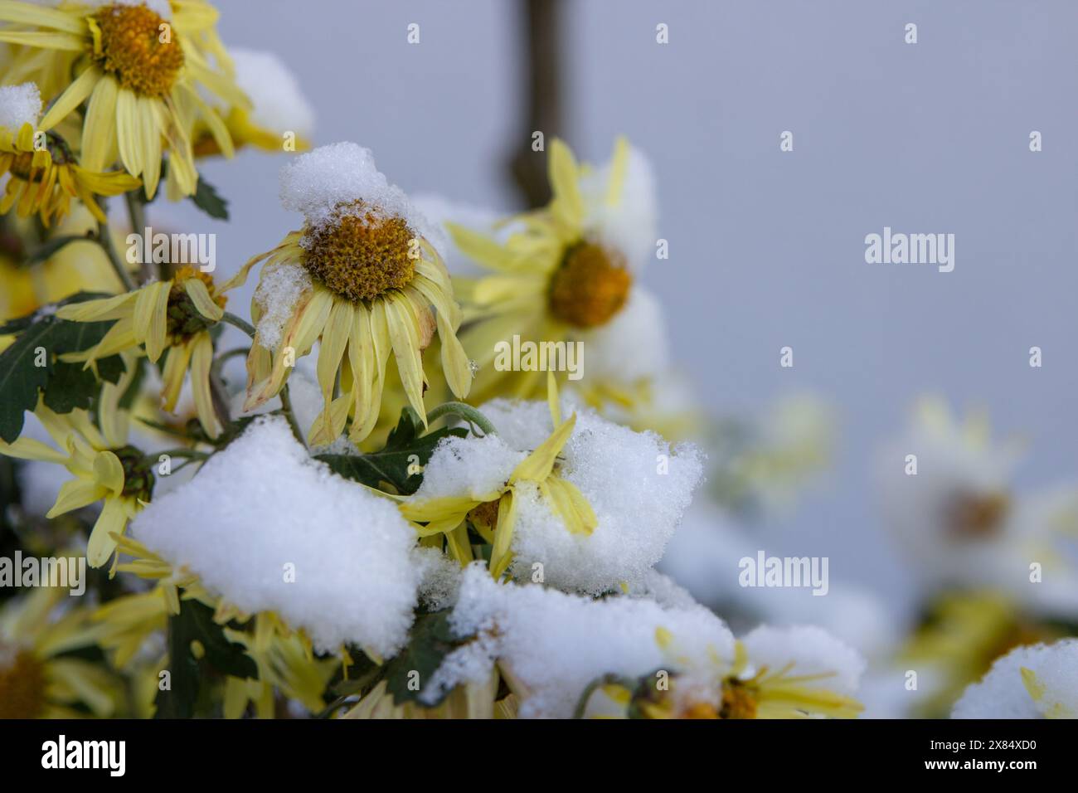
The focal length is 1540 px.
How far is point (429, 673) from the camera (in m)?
0.246
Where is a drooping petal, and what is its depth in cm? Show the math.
Pixel: (203, 383)
Edges: (200, 282), (211, 438)
Apparent size = √((211 - 200)² + (438 - 282)²) = 156 px
Actual size ≈ 2.9 cm
Depth = focal length · actual size / apparent size = 1540 · 2.9 / 156 = 28.6 cm
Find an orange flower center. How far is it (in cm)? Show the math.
Pixel: (361, 253)
Edges: (304, 250), (417, 255)
Apparent size = √((417 - 304)² + (255 - 250)²) = 113 px
Actual size ≈ 2.0 cm
Depth = focal length · actual size / apparent size = 1540 · 2.0 / 113 = 27.3 cm
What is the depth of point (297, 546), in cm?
24.7
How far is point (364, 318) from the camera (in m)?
0.277
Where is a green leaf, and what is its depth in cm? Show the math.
Pixel: (394, 456)
Edges: (341, 474), (466, 430)
Apparent size = √((466 - 341)² + (474 - 430)²) = 133 px
Actual size ≈ 2.3 cm
Depth = focal length · actual size / apparent size = 1540 · 2.3 / 133 = 26.6 cm
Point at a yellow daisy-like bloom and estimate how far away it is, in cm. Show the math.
Pixel: (725, 695)
Edges: (585, 695), (855, 699)
Apparent size = √((855 - 585)² + (699 - 695)²) = 270 px
Actual size ≈ 4.3 cm
Depth = focal length · actual size / apparent size = 1540 · 4.3 / 270 = 24.5 cm
